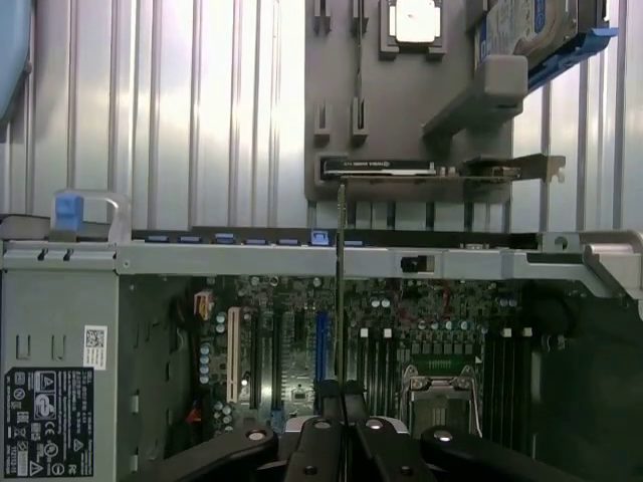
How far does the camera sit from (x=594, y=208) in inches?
16.08

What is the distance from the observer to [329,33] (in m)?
0.385

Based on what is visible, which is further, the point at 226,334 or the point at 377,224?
the point at 377,224

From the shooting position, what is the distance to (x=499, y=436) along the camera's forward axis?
38.5 centimetres

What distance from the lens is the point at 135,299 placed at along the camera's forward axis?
9.84 inches

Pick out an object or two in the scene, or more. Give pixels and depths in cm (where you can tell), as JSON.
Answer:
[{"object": "ram", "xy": [342, 282]}, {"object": "motherboard", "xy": [290, 351], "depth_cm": 38.0}]

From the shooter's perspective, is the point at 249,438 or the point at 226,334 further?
the point at 226,334

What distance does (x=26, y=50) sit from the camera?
35.7 centimetres

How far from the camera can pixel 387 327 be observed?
0.378 metres

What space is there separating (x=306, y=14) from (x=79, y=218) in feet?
0.958

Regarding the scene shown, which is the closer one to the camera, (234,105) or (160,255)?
(160,255)

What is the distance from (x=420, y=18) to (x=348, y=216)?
0.202 metres

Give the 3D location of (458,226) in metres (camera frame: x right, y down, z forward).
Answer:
(0.140, -0.020, 0.402)

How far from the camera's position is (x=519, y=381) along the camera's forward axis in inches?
15.21

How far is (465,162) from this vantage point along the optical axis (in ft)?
1.272

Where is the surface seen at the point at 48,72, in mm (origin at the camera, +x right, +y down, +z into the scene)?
(-266, -169, 382)

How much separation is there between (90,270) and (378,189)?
0.854ft

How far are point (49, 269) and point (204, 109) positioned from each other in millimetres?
226
